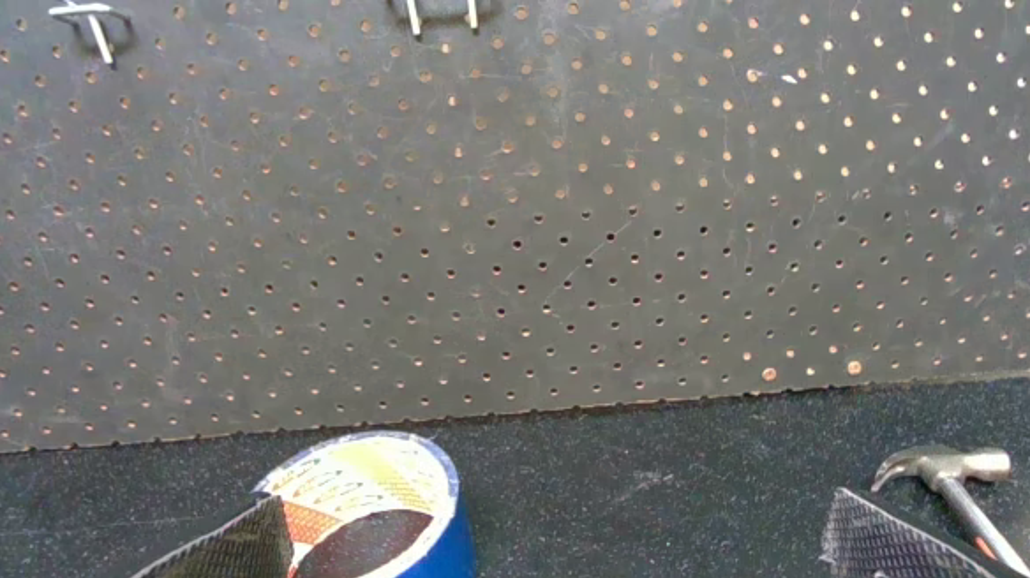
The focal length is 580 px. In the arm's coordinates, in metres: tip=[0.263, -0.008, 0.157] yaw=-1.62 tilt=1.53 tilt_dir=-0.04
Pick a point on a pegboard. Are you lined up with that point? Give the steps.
Pegboard: at (621, 201)
Spot straight below the gripper: below the image
Error right in the image: about 0.027 m
Error up in the image: about 0.231 m
Image right, in the arm's axes = (cos(yaw), sin(yaw)) = (cos(-1.62), sin(-1.62)) = (-0.049, -0.999)
Image up, in the arm's axes = (-sin(yaw), cos(yaw)) = (0.999, -0.049)
Move = error right * image right + error up * image up = 0.027 * (-0.049, -0.999) + 0.231 * (0.999, -0.049) = (0.229, -0.038) m
Goal = tip + move = (0.263, -0.008) + (0.229, -0.038) = (0.492, -0.046) m
Distance to move = sqrt(0.229^2 + (-0.038)^2) = 0.232 m
Lined up (within 0.02 m)? 0.232 >= 0.02, so no
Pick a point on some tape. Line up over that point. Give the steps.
Tape: at (346, 478)
Spot straight below the gripper: below the image
Error right in the image: about -0.111 m
Error up in the image: about 0.124 m
Image right, in the arm's axes = (cos(yaw), sin(yaw)) = (cos(-1.62), sin(-1.62)) = (-0.049, -0.999)
Image up, in the arm's axes = (-sin(yaw), cos(yaw)) = (0.999, -0.049)
Move = error right * image right + error up * image up = -0.111 * (-0.049, -0.999) + 0.124 * (0.999, -0.049) = (0.129, 0.105) m
Goal = tip + move = (0.263, -0.008) + (0.129, 0.105) = (0.392, 0.097) m
Distance to move = sqrt(0.129^2 + 0.105^2) = 0.166 m
Already lined up (within 0.02 m)? 0.166 >= 0.02, so no
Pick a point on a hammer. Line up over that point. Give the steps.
Hammer: at (939, 464)
Spot straight below the gripper: below the image
Error right in the image: about 0.171 m
Error up in the image: about 0.137 m
Image right, in the arm's axes = (cos(yaw), sin(yaw)) = (cos(-1.62), sin(-1.62)) = (-0.049, -0.999)
Image up, in the arm's axes = (-sin(yaw), cos(yaw)) = (0.999, -0.049)
Move = error right * image right + error up * image up = 0.171 * (-0.049, -0.999) + 0.137 * (0.999, -0.049) = (0.128, -0.178) m
Goal = tip + move = (0.263, -0.008) + (0.128, -0.178) = (0.391, -0.186) m
Distance to move = sqrt(0.128^2 + (-0.178)^2) = 0.219 m
Already lined up (within 0.02 m)? 0.219 >= 0.02, so no
